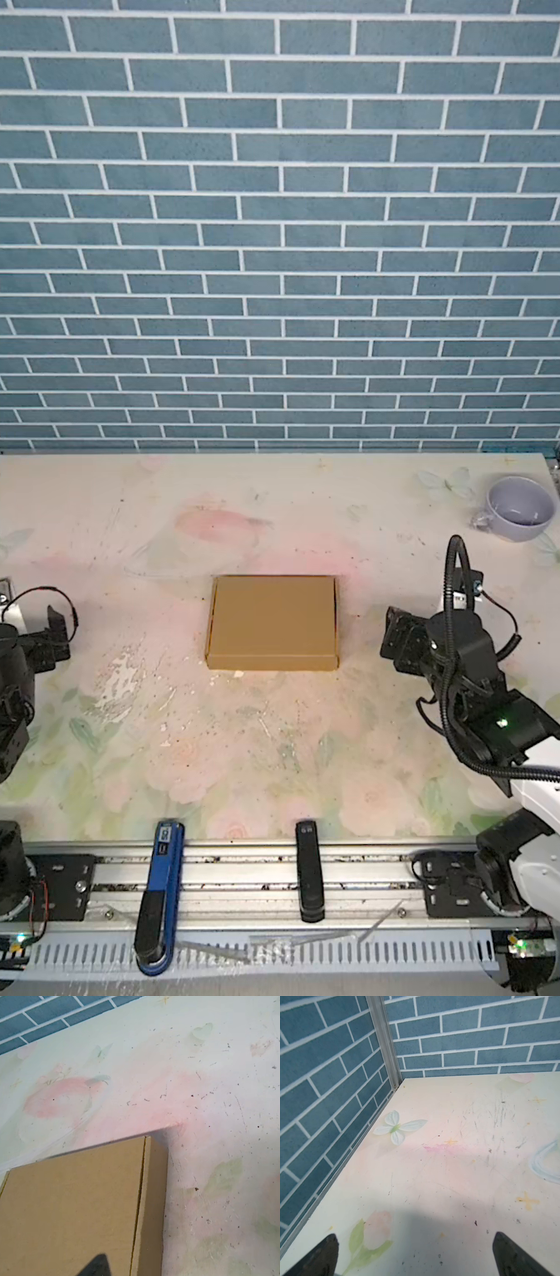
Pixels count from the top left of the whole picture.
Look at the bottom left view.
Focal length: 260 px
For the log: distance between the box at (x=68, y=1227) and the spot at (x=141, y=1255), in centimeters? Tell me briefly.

The Euclidean distance from the box at (x=68, y=1227) to the spot at (x=141, y=1255) measures 9.0 centimeters.

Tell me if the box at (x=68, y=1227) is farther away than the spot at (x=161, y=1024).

no

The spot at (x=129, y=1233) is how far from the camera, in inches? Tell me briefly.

From the lens, the spot at (x=129, y=1233) is about 9.7 inches away.

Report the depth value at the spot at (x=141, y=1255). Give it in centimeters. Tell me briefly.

Seen from the camera, the spot at (x=141, y=1255) lies at a depth of 23.5 centimeters.

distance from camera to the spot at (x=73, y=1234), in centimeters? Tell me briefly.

The estimated depth of the spot at (x=73, y=1234) from the camera is 28.4 centimeters.

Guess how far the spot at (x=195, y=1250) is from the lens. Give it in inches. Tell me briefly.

The z-distance from the camera to the spot at (x=195, y=1250) is 9.7 inches.

